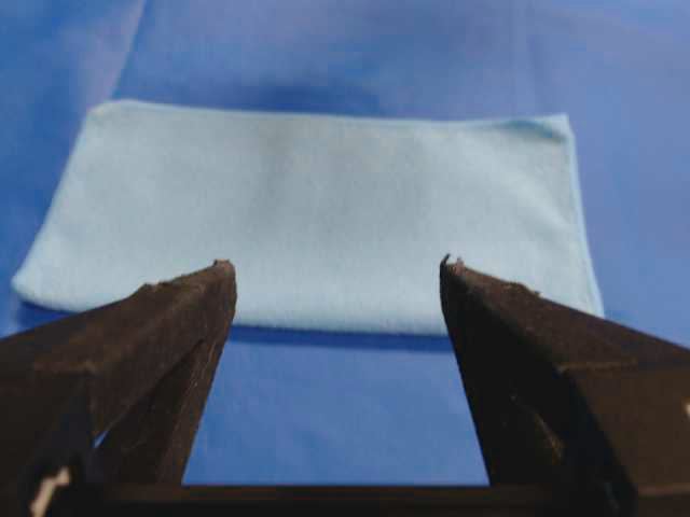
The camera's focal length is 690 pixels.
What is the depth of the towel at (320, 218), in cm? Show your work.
True span ≈ 29.2 cm
Edges: (50, 209), (583, 227)
Span in pixels = √((583 − 50)² + (227 − 209)²) = 533 px
Distance = focal length × true span ÷ span in pixels = 690 × 29.2 ÷ 533 = 37.8 cm
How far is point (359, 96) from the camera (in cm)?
42.9
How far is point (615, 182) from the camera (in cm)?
38.5
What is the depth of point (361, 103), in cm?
42.5
